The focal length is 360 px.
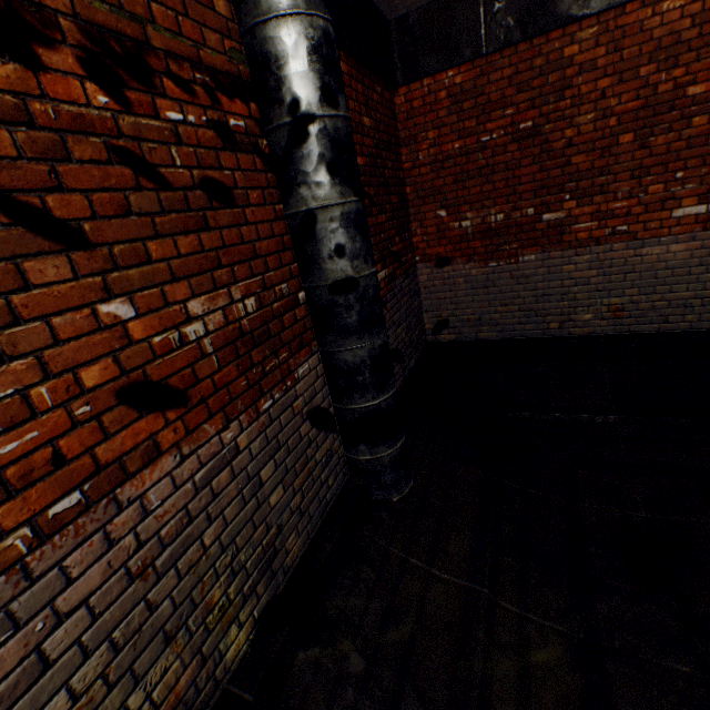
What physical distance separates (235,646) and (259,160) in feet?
9.29

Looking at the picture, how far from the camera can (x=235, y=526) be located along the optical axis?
197cm

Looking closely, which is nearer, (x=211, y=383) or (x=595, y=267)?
(x=211, y=383)

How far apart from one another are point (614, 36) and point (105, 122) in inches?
196

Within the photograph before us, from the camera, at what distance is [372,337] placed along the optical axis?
8.88ft

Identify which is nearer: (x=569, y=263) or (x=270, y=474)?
(x=270, y=474)

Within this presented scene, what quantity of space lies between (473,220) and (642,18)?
2.40 meters

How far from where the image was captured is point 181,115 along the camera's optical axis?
5.66 ft

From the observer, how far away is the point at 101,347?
4.50 feet

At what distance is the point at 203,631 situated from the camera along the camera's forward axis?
1.76 meters

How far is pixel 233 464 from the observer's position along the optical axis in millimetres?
1969

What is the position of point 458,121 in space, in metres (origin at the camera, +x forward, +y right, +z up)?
(4.53, 1.32, 2.98)

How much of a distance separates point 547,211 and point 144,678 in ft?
18.2

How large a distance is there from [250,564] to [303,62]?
9.61 feet

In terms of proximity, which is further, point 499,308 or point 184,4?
point 499,308

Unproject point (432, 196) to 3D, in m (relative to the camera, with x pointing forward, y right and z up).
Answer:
(5.00, 1.09, 2.23)

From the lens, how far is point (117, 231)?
56.6 inches

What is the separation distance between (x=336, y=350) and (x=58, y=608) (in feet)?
6.33

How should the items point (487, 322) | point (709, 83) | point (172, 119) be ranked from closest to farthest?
point (172, 119), point (709, 83), point (487, 322)

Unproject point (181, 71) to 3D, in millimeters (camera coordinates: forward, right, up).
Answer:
(1732, -847, 1383)

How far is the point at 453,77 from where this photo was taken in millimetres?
4371

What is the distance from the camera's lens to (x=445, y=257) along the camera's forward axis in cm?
526

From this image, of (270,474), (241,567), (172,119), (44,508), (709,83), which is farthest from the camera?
(709,83)
